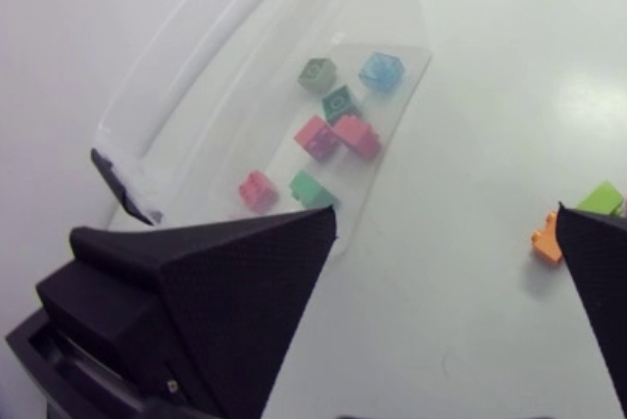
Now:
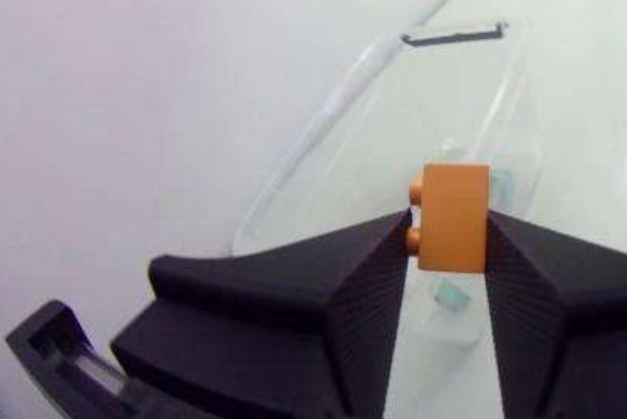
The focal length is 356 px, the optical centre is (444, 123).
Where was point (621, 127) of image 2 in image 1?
[524, 20]
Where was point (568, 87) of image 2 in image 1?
out of view
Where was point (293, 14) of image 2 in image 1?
out of view
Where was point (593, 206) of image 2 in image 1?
[481, 99]
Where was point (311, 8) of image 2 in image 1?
out of view
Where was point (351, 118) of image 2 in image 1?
[221, 2]
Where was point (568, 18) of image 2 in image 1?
out of view
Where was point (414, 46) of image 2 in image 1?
out of view
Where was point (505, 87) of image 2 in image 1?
out of view
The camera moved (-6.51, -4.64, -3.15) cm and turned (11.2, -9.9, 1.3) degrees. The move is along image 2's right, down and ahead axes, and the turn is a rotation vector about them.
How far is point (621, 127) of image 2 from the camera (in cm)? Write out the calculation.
In image 1: (524, 20)
Lens distortion: too large to triangulate
Estimated depth ≈ 38.5 cm
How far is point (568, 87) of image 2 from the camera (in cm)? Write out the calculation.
In image 1: out of view, so can't triangulate
Estimated depth ≈ 46.6 cm
